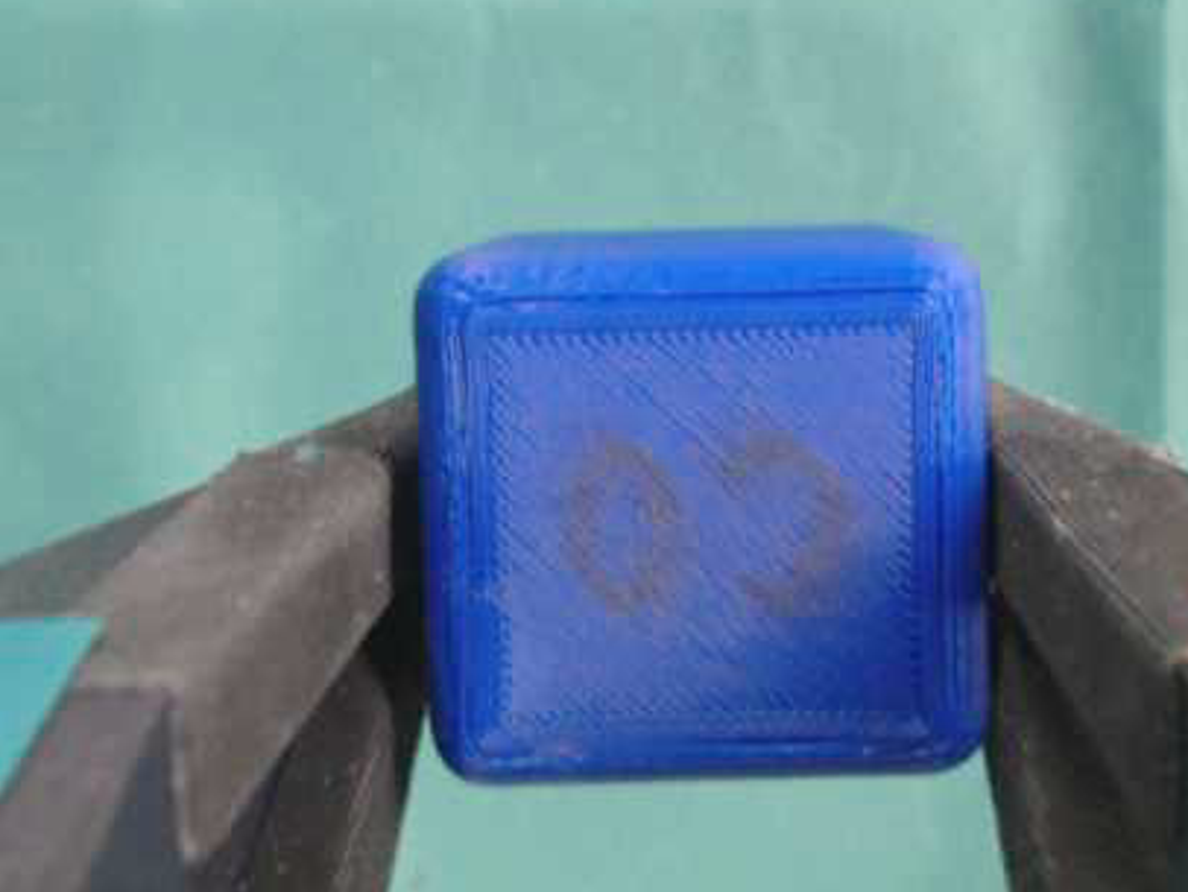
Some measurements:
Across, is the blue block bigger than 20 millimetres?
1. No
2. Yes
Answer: 2.
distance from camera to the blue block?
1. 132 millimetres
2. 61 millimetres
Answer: 1.
